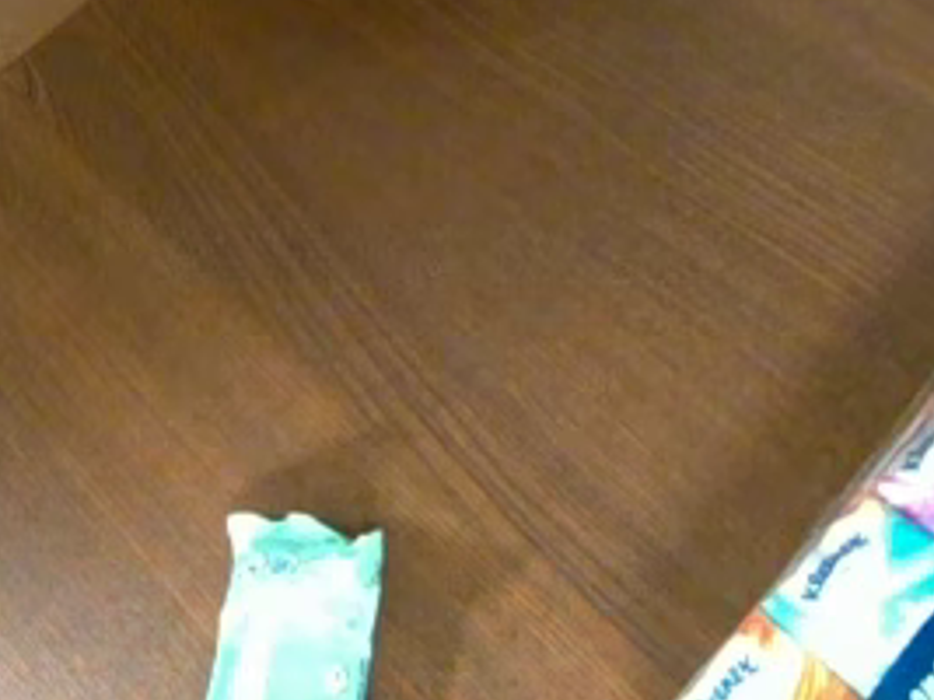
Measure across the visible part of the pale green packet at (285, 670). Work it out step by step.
Physical size ≈ 5.4 cm
Endpoints: (214, 659), (366, 684)
Apparent size = sqrt((366 - 214)^2 + (684 - 659)^2) = 154 px
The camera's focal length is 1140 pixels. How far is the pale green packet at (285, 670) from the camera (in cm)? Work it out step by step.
Depth = focal length * physical size / apparent size = 1140 * 5.4 / 154 = 40.0 cm
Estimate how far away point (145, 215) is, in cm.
55.0
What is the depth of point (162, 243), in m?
0.54
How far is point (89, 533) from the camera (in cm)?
46.6
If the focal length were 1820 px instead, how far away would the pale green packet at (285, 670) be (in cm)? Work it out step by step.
Depth = focal length * physical size / apparent size = 1820 * 5.4 / 154 = 63.8 cm
